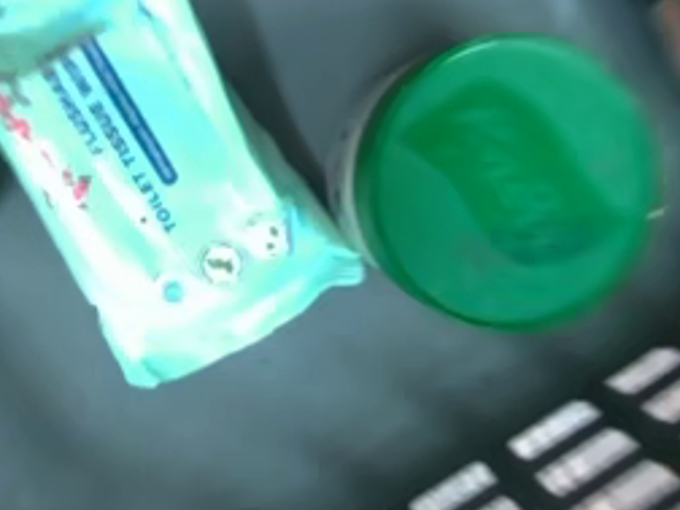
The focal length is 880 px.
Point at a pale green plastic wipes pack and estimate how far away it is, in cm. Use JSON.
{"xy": [195, 236], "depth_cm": 25.0}
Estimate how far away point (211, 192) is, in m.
0.25
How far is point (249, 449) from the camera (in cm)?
28.6
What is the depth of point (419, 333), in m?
0.28
